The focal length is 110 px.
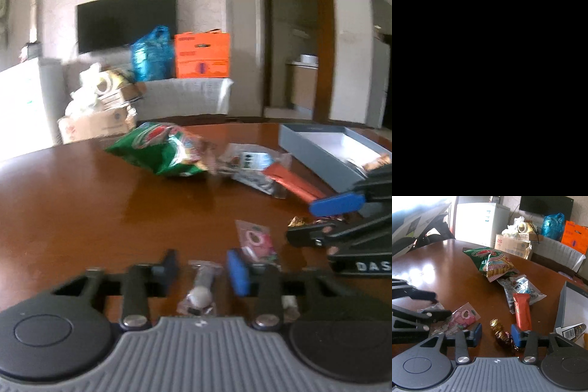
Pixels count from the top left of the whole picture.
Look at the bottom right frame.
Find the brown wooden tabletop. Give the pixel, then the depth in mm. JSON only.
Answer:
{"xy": [449, 274], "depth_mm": 304}

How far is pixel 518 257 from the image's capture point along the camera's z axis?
1.493 ft

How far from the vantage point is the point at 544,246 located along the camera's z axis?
4.657 ft

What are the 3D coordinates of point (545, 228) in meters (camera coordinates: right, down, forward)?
(0.807, -1.004, 1.332)

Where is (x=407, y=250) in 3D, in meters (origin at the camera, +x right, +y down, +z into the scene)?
(-0.683, -0.368, 0.692)

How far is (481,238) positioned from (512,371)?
6.269ft

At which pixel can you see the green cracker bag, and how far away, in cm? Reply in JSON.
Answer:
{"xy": [493, 262], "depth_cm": 26.3}

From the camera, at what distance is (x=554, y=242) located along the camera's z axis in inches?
51.11

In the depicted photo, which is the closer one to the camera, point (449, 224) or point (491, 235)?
point (491, 235)

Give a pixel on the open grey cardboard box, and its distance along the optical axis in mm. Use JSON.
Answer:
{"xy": [585, 294], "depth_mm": 228}

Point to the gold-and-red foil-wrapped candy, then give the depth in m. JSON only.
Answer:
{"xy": [502, 334], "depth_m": 0.156}

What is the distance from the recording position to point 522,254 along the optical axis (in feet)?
4.338

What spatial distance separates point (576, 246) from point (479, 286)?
1645 mm

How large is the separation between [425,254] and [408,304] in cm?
32.6

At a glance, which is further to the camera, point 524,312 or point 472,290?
point 472,290

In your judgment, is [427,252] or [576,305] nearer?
[576,305]

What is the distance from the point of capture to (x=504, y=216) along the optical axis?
1.600 metres

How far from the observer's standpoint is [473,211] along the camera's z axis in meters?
1.478

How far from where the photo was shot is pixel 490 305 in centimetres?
22.5

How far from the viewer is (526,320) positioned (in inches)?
6.90

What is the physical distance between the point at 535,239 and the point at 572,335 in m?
1.400
